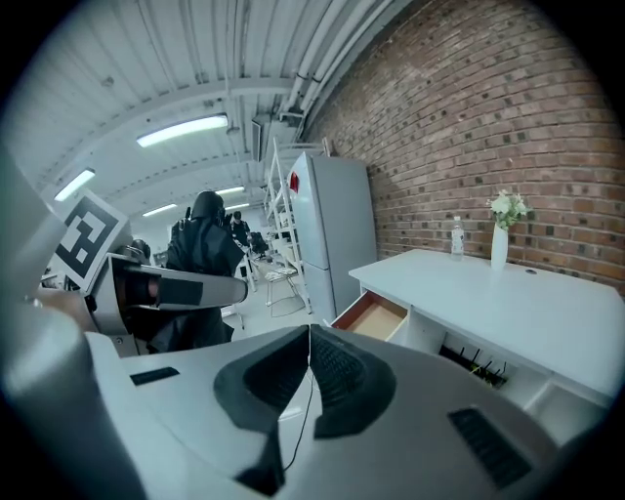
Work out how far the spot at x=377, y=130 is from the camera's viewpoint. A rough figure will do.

0.90 m

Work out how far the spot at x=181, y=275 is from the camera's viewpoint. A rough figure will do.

0.09 m

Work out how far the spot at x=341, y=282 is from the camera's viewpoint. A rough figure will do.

1.09 m

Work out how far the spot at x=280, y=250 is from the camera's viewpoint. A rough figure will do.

2.29 m

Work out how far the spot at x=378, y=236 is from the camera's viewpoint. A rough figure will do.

1.23 m

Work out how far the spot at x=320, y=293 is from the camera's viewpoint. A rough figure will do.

1.19 m

